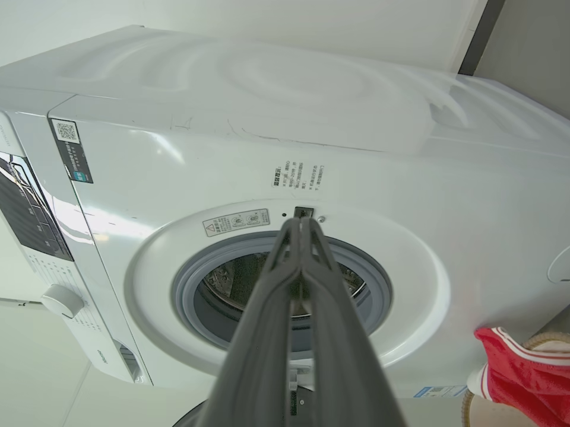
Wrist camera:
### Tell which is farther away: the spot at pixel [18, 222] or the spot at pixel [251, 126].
spot at pixel [18, 222]

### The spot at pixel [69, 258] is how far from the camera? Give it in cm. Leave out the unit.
38.2

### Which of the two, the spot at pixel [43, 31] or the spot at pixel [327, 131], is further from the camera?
spot at pixel [43, 31]

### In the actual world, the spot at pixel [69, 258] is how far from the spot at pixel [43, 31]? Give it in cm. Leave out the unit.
68.1

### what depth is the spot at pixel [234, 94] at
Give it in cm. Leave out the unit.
35.1

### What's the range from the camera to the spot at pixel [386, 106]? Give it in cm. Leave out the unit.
39.6

